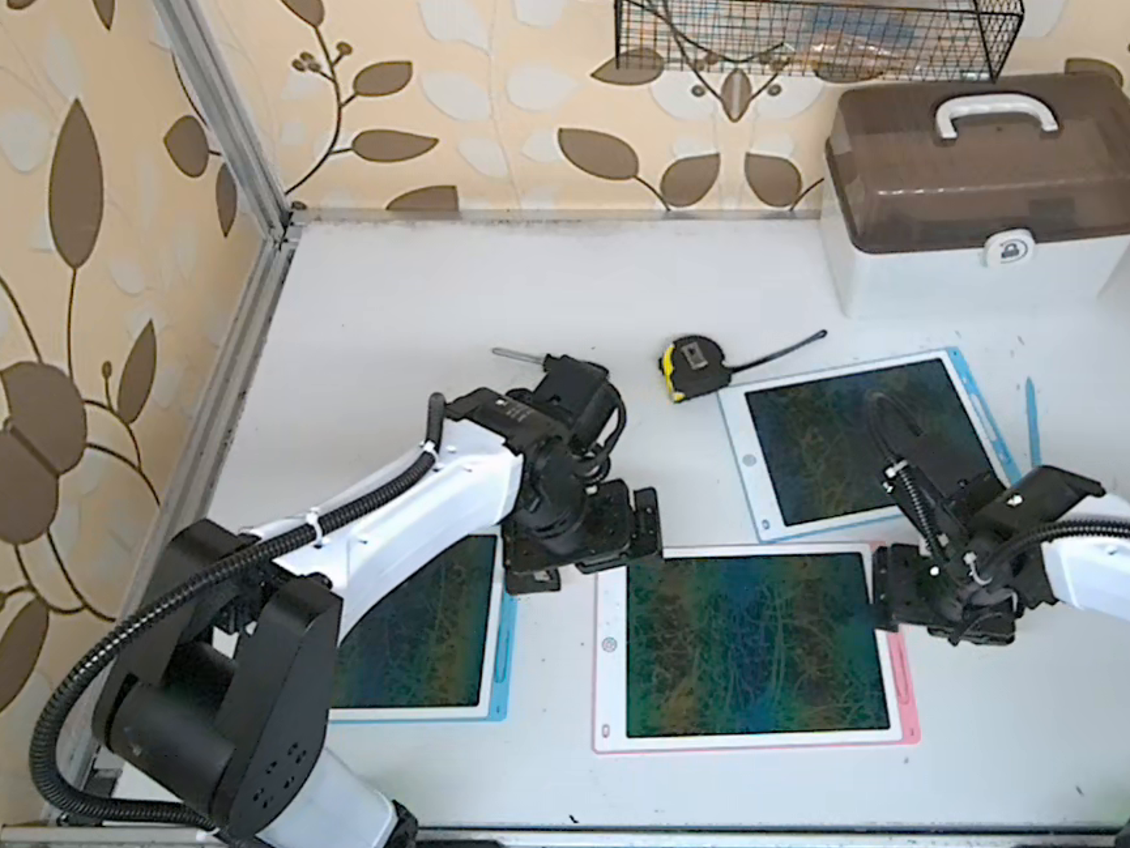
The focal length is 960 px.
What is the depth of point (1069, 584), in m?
0.59
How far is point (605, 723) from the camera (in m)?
0.84
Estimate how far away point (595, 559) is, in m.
0.78
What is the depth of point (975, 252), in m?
1.01
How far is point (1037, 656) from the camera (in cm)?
87.6
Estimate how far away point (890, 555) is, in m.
0.80
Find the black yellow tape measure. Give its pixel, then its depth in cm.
(690, 367), 104.7 cm
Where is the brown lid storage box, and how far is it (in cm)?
(945, 209), 108.8 cm
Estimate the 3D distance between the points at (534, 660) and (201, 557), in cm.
47.4
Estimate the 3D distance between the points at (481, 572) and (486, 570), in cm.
0.6
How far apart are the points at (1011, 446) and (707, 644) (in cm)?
38.9
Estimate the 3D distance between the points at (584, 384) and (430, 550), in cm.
19.9
